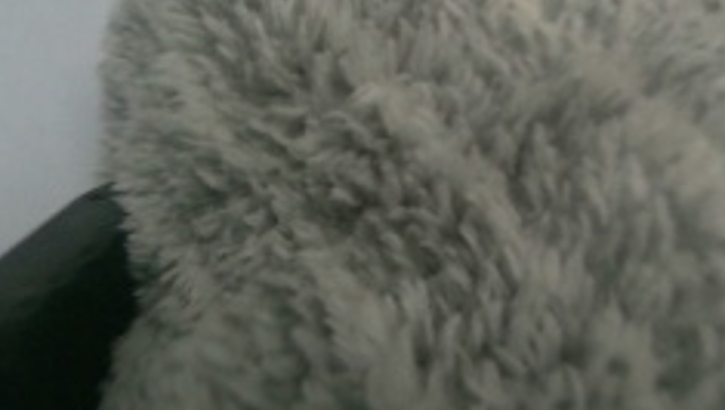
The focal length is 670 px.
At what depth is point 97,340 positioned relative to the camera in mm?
75

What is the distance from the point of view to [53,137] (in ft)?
0.40

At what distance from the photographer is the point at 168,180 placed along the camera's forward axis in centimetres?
7.8

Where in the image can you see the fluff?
(519, 174)

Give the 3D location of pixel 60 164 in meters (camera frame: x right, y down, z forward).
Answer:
(-0.051, -0.007, 0.120)

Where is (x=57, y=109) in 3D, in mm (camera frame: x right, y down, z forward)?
(-54, -17, 124)

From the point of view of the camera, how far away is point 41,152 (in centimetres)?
12.1

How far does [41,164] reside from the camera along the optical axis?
0.393 feet

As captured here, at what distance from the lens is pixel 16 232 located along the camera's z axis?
11.8cm

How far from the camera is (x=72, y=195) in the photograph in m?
0.12

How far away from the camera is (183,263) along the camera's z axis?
0.07m
